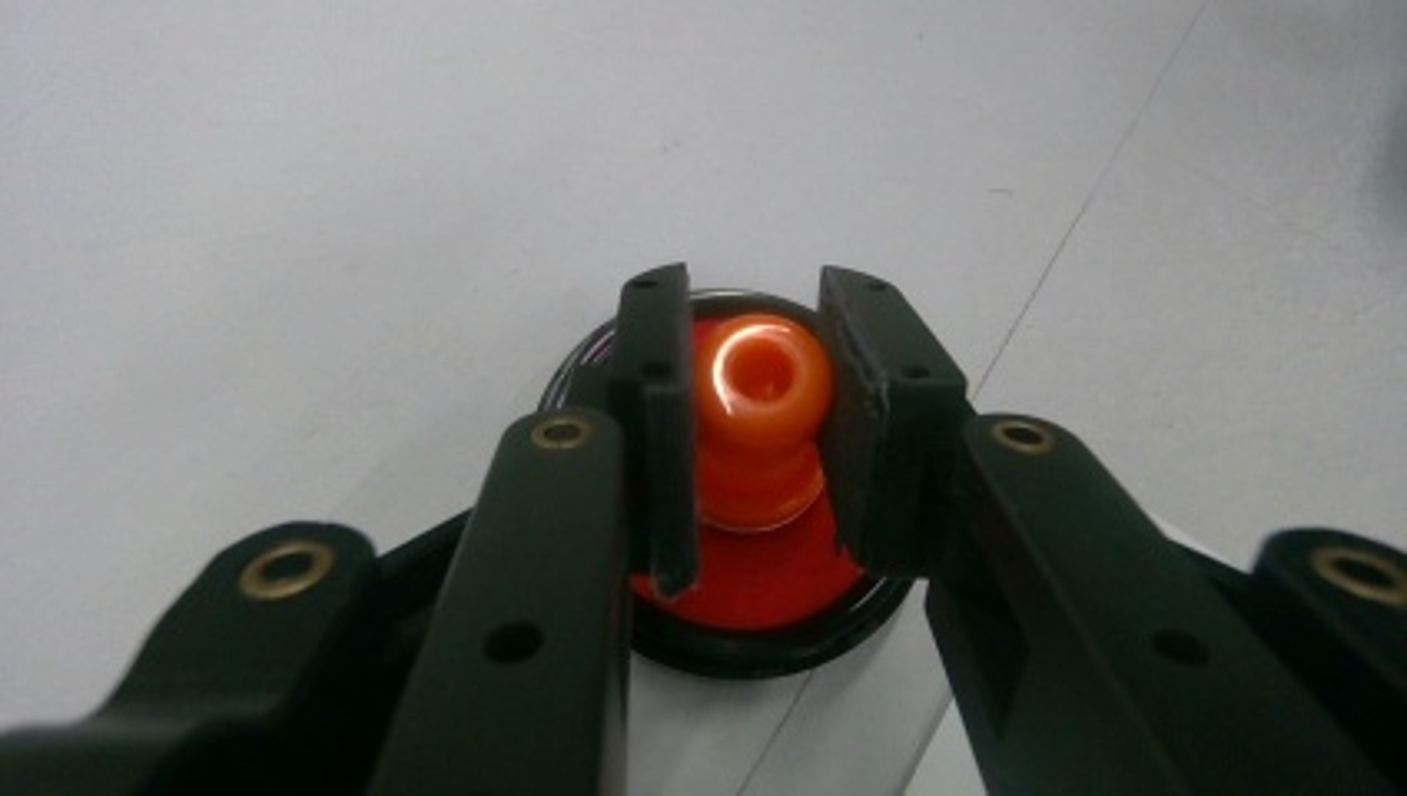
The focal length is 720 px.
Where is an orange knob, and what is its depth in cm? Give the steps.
Pixel: (758, 359)
Edge pixels: (763, 316), (763, 529)
Span in pixels = 529 - 316 = 213 px
Physical span ≈ 3.2 cm
Depth = focal length · physical span / span in pixels = 720 · 3.2 / 213 = 10.8 cm
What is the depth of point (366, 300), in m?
0.137
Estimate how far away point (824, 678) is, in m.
0.115
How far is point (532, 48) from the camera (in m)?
0.175
